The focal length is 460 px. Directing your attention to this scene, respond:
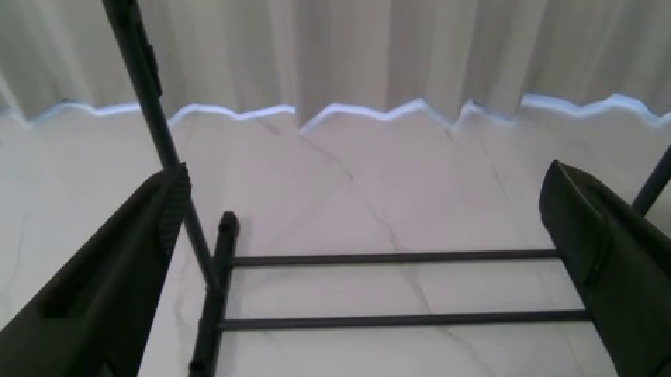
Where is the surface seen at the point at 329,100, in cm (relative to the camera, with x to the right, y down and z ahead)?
(-1.4, -25.1, 130.6)

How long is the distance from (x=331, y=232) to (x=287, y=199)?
0.150 metres

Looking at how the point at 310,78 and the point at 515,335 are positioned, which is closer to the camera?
the point at 515,335

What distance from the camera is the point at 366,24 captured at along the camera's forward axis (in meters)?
1.157

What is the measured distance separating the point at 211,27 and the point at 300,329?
2.597 feet

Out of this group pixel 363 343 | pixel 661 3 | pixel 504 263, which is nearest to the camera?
pixel 363 343

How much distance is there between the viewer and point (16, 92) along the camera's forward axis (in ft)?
4.083

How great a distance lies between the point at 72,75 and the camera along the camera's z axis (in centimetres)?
125.2

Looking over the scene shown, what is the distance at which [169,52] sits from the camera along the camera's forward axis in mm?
1209

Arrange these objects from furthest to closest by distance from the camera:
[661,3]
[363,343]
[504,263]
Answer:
[661,3]
[504,263]
[363,343]

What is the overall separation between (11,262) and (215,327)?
506 millimetres

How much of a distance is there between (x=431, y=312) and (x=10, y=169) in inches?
43.90

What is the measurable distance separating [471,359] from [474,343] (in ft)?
0.099

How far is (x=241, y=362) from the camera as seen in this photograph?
80.4cm

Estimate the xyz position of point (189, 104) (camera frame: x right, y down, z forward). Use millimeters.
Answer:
(-425, -244, 1327)

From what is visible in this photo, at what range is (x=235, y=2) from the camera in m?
1.116

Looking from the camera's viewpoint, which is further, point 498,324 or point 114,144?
point 114,144

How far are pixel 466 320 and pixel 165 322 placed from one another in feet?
1.861

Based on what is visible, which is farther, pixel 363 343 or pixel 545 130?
pixel 545 130

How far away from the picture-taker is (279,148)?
4.033ft

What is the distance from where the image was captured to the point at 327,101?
130.2 centimetres

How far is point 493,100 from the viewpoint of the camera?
4.250 ft

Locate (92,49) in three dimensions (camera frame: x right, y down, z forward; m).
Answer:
(-0.641, -0.366, 1.191)
